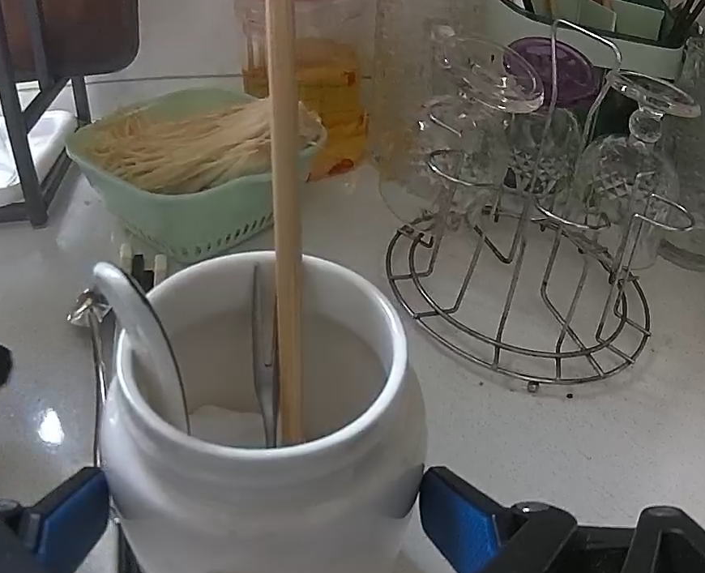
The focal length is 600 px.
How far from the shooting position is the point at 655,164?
324 mm

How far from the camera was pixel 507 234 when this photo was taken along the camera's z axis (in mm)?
404

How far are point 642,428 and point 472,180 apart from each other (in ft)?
0.542

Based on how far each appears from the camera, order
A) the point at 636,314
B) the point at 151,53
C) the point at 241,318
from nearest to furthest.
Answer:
the point at 241,318 → the point at 636,314 → the point at 151,53

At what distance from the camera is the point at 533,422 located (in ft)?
0.927

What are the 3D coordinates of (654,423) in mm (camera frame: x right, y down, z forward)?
(164, 69, 287)

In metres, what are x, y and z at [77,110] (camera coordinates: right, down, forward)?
(-0.240, -0.163, 0.480)

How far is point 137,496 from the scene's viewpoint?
0.341 ft

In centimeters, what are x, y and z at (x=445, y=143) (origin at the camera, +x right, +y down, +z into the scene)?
(5.3, -8.0, 32.7)

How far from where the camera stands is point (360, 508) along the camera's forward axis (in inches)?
4.18

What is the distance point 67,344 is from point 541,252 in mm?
302

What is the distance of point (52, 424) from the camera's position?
0.252m

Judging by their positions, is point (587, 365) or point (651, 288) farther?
point (651, 288)

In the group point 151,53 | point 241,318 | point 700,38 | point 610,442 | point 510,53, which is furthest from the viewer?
point 151,53

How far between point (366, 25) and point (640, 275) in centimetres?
26.4

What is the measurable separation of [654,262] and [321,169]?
0.254 m

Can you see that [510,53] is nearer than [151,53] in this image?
Yes

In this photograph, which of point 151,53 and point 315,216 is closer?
point 315,216

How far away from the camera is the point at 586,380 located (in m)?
0.300

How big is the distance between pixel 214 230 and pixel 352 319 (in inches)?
8.61

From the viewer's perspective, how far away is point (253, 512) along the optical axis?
99 mm

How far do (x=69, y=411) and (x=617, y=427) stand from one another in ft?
0.903

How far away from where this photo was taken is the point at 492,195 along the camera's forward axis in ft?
1.175
